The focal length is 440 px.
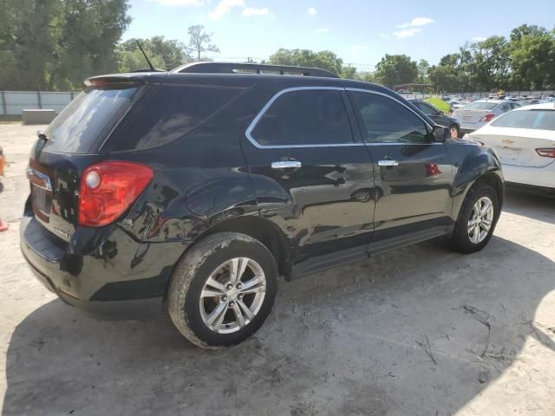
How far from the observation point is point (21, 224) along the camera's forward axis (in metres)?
3.09

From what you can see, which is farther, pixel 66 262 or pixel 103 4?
pixel 103 4

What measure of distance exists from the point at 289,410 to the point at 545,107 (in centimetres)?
734

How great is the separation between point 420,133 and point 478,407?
2.42m

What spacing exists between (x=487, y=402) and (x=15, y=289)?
359 cm

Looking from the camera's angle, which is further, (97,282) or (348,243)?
(348,243)

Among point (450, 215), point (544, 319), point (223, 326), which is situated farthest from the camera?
point (450, 215)

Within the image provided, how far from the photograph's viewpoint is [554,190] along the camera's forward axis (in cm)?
627

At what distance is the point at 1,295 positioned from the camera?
11.6 ft

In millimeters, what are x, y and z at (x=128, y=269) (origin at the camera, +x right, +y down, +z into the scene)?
(-835, 343, 2461)

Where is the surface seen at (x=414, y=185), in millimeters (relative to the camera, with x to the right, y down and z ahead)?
(1205, -203, 3867)

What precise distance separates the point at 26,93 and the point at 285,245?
3331 centimetres

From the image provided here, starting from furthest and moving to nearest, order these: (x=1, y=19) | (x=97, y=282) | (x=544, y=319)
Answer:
(x=1, y=19) → (x=544, y=319) → (x=97, y=282)

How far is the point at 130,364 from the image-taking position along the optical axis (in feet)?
9.04

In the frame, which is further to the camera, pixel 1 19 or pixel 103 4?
pixel 103 4

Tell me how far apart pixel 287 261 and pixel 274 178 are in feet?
2.08

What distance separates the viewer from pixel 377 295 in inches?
149

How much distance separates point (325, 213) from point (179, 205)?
1.17m

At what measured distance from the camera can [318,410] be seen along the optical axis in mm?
2422

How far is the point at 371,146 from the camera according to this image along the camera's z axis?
3.56m

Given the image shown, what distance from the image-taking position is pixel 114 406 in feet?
7.80

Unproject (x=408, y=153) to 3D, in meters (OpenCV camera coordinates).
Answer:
(1.16, -0.48, 3.86)

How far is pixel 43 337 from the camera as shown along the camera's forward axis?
3006 millimetres
